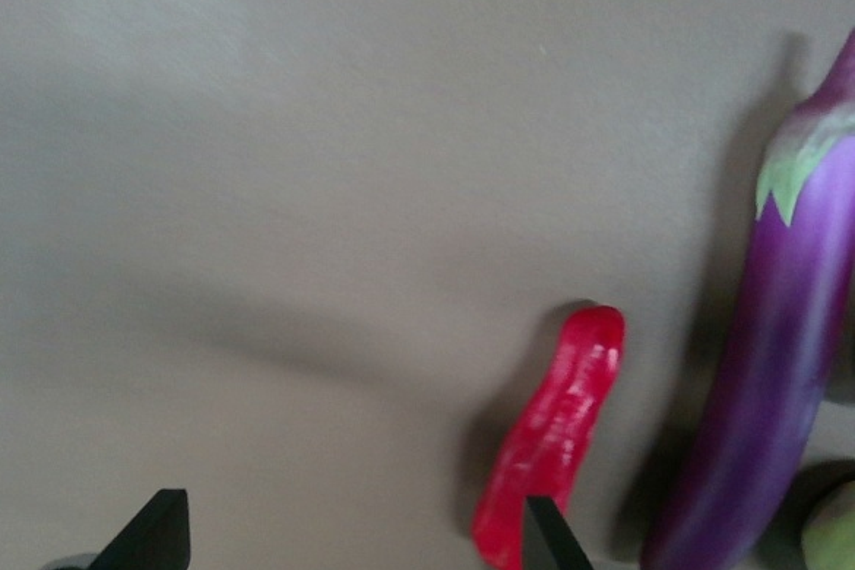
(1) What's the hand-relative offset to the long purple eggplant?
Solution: 16.4 cm right; 2.6 cm up; 6.8 cm forward
